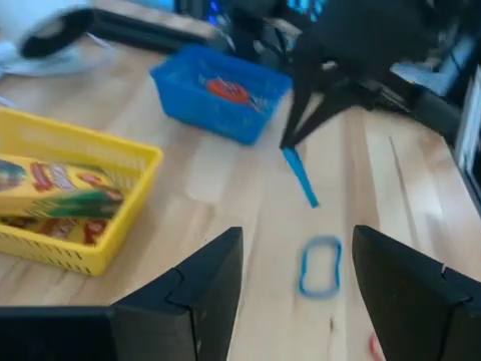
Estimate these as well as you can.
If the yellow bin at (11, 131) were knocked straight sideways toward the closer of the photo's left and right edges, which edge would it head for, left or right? left
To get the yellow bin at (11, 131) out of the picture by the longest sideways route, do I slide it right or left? right
